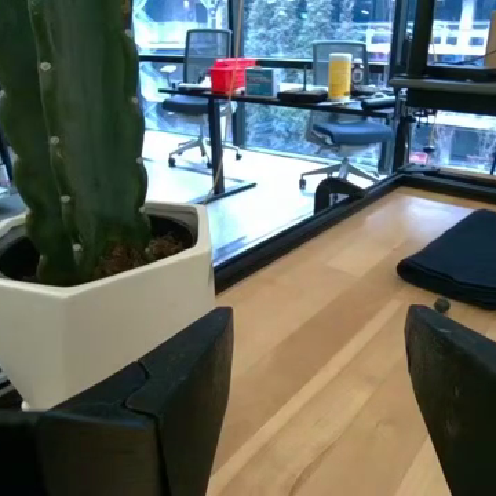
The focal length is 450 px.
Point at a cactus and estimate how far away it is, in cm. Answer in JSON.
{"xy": [61, 46], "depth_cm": 19.5}
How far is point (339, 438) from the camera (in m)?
0.300
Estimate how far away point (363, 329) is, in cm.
41.2
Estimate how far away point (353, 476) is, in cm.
27.5
